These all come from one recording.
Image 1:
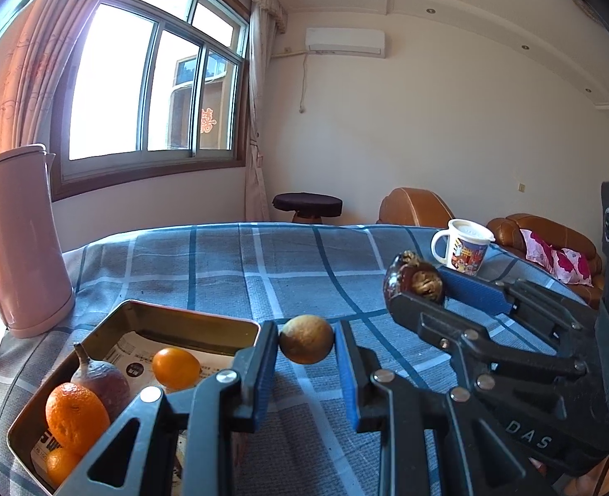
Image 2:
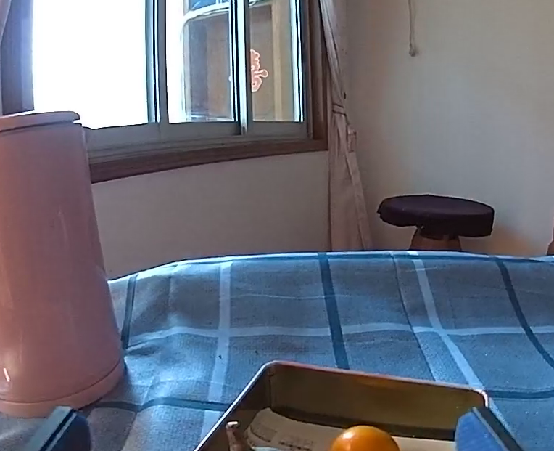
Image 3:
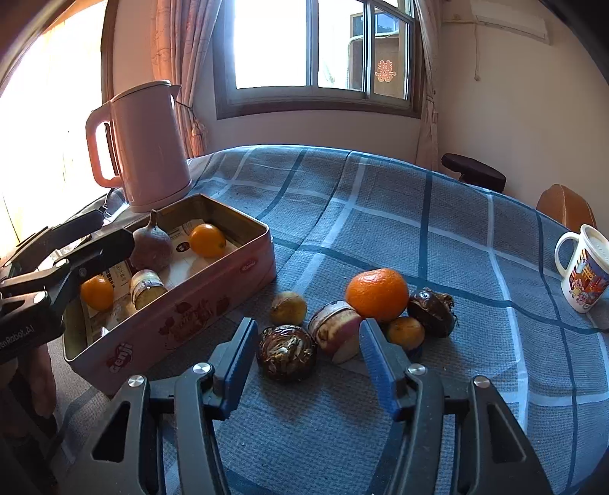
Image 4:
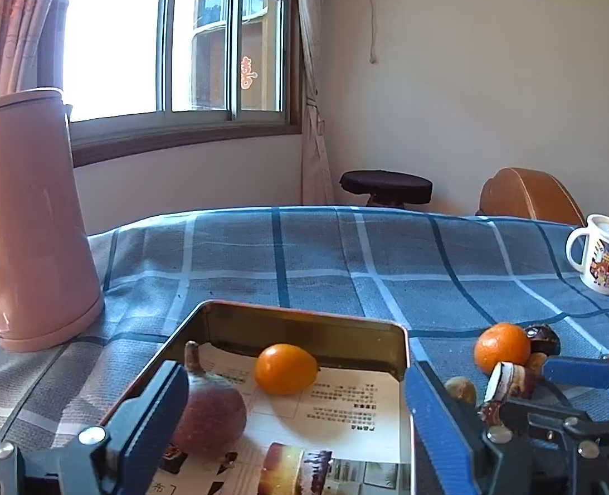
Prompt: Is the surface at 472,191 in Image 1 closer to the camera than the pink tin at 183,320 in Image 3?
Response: no

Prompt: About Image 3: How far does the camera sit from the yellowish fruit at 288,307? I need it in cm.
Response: 16.1cm

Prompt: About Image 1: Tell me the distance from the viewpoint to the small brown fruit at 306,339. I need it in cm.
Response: 11.1cm

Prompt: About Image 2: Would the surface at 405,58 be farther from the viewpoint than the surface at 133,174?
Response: yes

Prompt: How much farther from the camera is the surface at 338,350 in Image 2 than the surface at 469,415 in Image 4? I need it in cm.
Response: 30.1cm

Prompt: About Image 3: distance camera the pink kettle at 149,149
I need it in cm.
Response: 29.3cm

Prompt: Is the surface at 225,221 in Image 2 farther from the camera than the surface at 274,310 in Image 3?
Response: yes

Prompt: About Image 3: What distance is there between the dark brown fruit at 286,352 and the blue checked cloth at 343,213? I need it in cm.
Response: 20.2cm

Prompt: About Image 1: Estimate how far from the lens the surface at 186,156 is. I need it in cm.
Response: 157.2cm

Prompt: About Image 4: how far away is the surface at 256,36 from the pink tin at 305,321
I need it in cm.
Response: 219.7cm

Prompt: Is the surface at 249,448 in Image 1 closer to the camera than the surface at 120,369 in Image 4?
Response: yes

